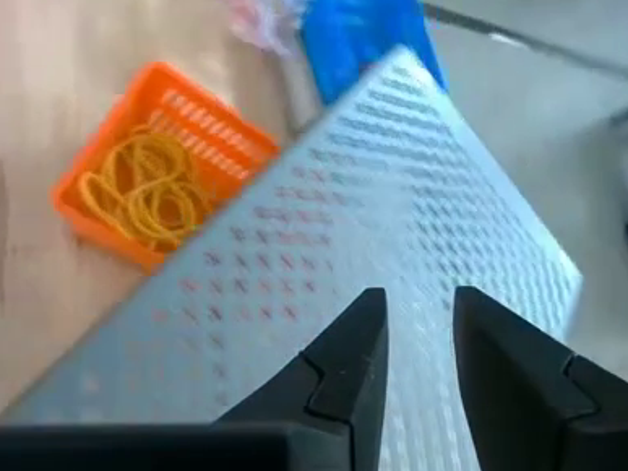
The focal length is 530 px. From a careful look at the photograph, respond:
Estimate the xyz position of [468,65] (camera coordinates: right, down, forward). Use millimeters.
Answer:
(620, -680, 2046)

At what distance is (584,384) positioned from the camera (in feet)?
0.21

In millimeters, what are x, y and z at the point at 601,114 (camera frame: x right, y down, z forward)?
(1512, -637, 2598)

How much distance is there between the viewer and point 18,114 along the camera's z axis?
33.6 cm

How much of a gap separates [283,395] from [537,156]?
233.8 cm

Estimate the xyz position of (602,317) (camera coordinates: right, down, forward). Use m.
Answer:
(1.236, 0.353, 2.122)

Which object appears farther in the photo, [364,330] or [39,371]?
[39,371]

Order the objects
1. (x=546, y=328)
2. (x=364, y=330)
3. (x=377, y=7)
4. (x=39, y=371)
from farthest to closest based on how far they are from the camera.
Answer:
(x=377, y=7) > (x=546, y=328) > (x=39, y=371) > (x=364, y=330)

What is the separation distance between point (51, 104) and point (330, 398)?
1.124 feet

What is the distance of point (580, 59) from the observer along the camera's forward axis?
2641 mm

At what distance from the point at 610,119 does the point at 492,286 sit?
2831 millimetres

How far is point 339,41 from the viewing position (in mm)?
430

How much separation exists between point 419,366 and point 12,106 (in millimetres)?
281

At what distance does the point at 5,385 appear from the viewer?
0.30 metres

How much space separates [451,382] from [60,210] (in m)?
0.22

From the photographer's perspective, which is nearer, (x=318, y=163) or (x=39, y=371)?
(x=318, y=163)

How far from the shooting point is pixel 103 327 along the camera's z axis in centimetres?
20.1

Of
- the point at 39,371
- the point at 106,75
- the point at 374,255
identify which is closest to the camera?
the point at 374,255

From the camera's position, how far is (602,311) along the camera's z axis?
213.8 cm

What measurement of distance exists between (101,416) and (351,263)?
5.01 inches

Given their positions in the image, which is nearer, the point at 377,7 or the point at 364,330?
the point at 364,330

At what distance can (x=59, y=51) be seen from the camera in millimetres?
359

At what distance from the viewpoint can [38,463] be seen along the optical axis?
3.6cm
